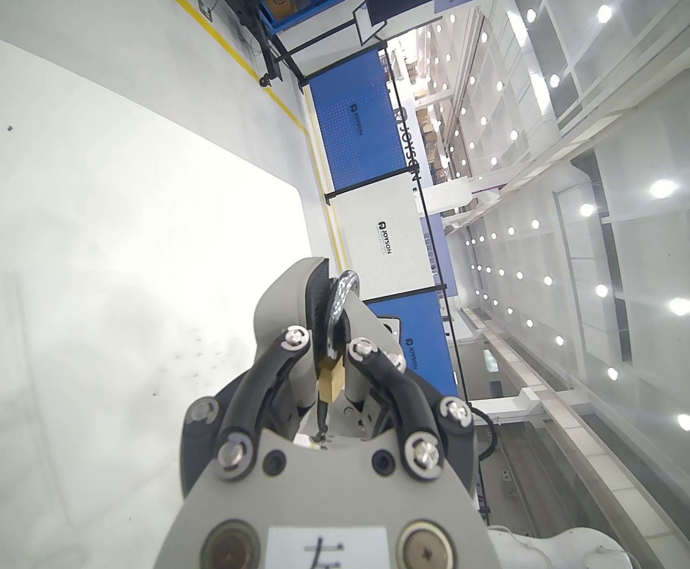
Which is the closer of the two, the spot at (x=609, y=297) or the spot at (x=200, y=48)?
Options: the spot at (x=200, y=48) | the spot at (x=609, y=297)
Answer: the spot at (x=200, y=48)
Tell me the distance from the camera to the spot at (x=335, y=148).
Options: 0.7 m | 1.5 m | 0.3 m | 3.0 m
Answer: 3.0 m
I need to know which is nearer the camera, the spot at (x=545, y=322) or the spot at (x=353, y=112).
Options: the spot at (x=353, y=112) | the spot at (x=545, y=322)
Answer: the spot at (x=353, y=112)
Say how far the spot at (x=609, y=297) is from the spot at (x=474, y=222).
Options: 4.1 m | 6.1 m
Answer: 4.1 m
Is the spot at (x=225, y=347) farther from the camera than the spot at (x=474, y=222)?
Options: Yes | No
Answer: No
